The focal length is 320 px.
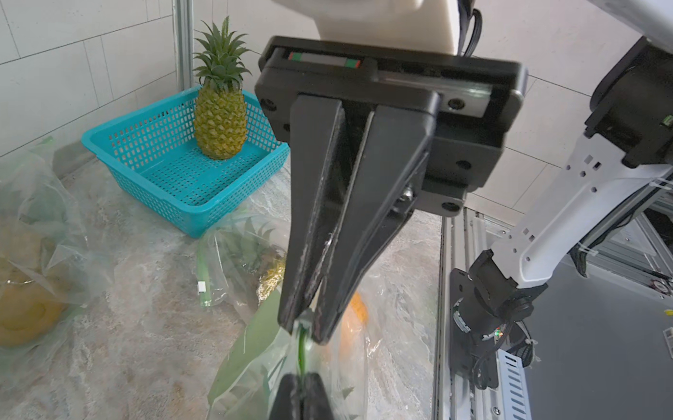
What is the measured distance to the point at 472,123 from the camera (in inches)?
5.37

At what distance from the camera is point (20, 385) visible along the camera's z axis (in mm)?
331

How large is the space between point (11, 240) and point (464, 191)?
0.44 meters

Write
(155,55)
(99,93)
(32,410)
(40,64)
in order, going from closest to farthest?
1. (32,410)
2. (40,64)
3. (99,93)
4. (155,55)

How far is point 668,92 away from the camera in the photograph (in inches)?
12.31

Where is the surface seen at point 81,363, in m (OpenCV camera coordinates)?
(-0.306, 0.172, 0.363)

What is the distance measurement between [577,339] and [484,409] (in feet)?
0.87

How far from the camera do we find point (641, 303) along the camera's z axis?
2.455 ft

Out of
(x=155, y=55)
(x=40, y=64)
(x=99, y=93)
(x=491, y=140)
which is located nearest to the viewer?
(x=491, y=140)

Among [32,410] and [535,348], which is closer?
[32,410]

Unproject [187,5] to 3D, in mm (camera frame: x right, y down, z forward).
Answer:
(-330, -424, 672)

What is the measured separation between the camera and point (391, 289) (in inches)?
22.96

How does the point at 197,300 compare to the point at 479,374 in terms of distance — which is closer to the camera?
the point at 197,300

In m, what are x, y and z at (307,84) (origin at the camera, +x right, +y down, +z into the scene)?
(-0.012, -0.048, 0.129)

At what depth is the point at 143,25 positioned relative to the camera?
601 millimetres

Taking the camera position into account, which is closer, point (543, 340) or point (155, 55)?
point (543, 340)

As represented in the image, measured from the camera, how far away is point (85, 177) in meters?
0.55

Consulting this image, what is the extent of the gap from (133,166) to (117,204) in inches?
3.31

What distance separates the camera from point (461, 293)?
0.57 meters

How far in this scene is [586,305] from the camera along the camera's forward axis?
27.40 inches

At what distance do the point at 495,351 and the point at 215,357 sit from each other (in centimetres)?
41.8

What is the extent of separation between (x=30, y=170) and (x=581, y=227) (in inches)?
27.34

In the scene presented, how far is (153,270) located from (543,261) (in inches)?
21.32
